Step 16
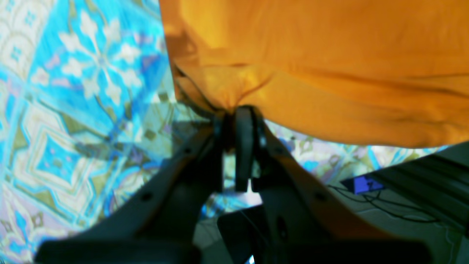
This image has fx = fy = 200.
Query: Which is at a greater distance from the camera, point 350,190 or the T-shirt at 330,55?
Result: point 350,190
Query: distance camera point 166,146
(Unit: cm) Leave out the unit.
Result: 17.1
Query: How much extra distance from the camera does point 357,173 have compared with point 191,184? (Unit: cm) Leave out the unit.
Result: 10.6
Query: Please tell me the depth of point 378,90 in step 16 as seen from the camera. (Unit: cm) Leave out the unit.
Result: 15.7
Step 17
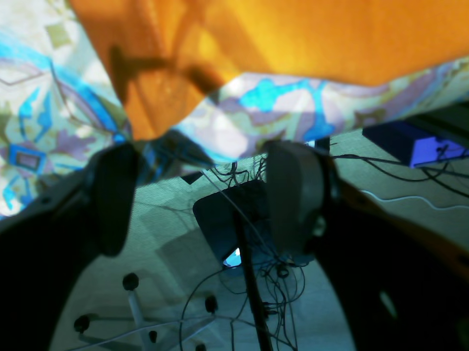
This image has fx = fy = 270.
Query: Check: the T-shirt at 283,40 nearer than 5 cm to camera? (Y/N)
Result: N
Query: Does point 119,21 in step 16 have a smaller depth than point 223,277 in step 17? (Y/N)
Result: Y
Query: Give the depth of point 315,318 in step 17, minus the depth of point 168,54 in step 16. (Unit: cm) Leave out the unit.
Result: 116.4
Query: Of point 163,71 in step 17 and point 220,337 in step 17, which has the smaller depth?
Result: point 163,71 in step 17
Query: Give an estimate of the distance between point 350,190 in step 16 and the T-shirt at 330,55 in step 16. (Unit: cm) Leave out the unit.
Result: 35.4
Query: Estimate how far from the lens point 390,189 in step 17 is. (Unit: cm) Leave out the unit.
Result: 108.1
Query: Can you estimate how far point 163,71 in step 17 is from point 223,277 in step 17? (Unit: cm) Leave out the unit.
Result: 111.7
